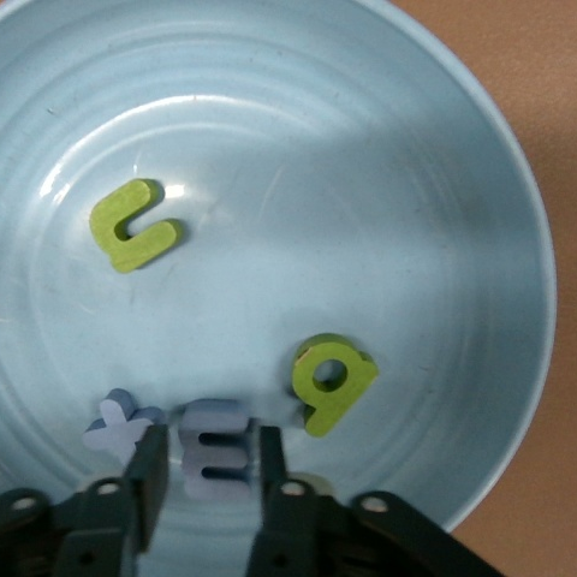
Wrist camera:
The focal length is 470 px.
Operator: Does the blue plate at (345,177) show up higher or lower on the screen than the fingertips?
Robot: Higher.
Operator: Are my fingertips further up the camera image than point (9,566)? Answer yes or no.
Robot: Yes.
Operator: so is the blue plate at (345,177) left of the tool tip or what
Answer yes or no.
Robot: No.
